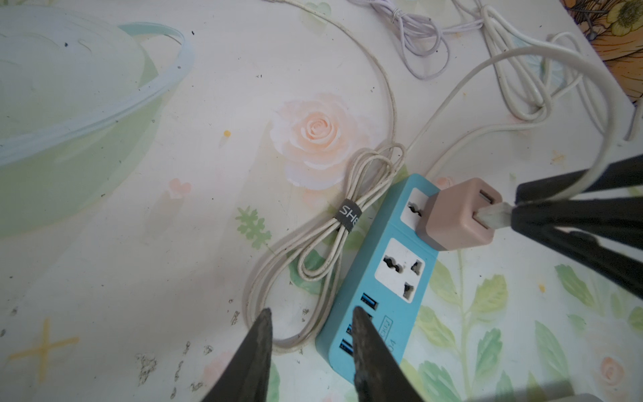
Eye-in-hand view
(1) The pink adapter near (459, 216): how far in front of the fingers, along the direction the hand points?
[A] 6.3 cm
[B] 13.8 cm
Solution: A
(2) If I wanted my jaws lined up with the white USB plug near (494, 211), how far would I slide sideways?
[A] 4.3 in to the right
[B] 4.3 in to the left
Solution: A
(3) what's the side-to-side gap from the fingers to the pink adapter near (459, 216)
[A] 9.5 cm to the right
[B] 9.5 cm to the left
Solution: A
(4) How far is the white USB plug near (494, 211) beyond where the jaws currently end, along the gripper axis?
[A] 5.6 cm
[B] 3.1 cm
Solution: A
